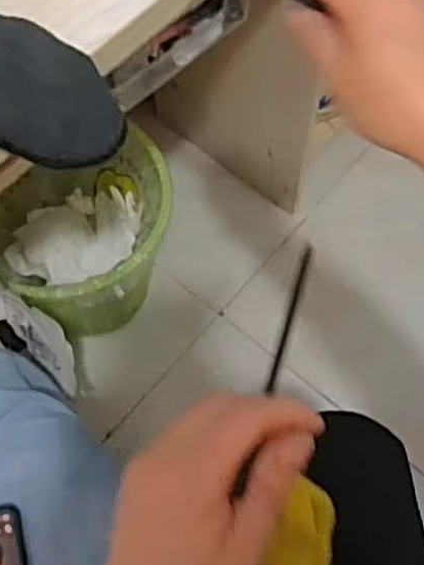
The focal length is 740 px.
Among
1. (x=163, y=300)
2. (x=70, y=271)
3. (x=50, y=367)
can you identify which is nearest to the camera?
(x=50, y=367)

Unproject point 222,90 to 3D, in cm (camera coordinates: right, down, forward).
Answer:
(1.7, -29.0, 112.0)

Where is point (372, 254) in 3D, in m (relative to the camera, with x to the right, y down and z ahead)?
(0.248, -0.043, 1.140)

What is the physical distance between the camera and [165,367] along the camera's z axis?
1144 mm

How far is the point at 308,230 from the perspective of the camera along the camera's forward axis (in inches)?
47.45

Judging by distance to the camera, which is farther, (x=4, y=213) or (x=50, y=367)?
(x=4, y=213)

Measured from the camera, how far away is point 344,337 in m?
1.166

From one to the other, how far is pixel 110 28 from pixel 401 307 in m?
0.793

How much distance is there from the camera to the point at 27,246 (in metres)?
1.030

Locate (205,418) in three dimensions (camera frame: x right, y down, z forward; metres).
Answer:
(-0.003, 0.057, 0.312)

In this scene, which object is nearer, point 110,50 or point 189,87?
point 110,50

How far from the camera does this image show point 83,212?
1.066 m

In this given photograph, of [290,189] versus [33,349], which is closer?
[33,349]

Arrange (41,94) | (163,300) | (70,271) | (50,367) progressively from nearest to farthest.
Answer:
(41,94)
(50,367)
(70,271)
(163,300)

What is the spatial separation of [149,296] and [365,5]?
0.841m

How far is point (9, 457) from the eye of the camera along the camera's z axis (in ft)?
2.017

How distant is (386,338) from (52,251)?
51.5 cm

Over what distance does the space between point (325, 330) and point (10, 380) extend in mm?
631

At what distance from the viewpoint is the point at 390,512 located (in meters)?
0.587

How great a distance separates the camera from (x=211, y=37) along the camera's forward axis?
569mm

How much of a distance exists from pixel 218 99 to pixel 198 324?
34.8cm

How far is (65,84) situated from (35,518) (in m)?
0.359

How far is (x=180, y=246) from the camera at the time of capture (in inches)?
46.10
